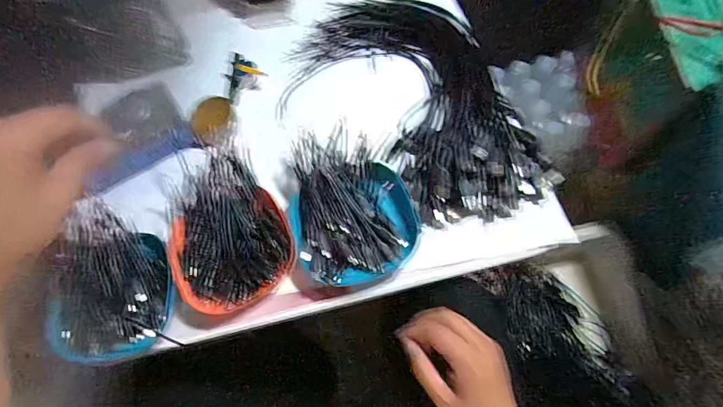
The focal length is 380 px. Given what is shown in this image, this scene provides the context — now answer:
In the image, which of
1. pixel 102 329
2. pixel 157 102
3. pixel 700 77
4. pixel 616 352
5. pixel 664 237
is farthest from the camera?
pixel 616 352

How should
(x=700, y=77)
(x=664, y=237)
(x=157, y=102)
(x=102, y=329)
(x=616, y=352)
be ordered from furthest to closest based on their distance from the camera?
(x=616, y=352), (x=664, y=237), (x=700, y=77), (x=157, y=102), (x=102, y=329)

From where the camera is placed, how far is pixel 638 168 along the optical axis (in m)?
0.704

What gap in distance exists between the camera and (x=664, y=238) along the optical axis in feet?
2.196

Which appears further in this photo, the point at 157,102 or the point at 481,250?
the point at 157,102

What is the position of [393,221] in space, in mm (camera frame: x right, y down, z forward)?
(36, 21, 439)

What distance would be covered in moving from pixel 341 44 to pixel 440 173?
0.264 meters

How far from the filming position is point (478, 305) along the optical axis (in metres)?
0.779

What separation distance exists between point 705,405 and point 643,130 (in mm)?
462

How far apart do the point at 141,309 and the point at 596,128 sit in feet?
2.813

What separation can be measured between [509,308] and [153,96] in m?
0.718

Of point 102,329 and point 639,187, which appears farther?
point 639,187

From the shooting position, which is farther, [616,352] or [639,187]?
[616,352]

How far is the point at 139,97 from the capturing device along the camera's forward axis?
494 mm

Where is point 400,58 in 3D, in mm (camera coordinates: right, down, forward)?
(55, -209, 557)

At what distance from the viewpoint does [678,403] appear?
0.689m

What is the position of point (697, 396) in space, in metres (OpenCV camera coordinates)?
(0.556, 0.323, 0.651)

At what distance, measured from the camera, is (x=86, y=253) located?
0.413m

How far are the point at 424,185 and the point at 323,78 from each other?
227 mm

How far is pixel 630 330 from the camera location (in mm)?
775

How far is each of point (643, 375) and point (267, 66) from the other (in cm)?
89.5

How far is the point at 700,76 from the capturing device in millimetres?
556

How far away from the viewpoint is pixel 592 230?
2.750 feet
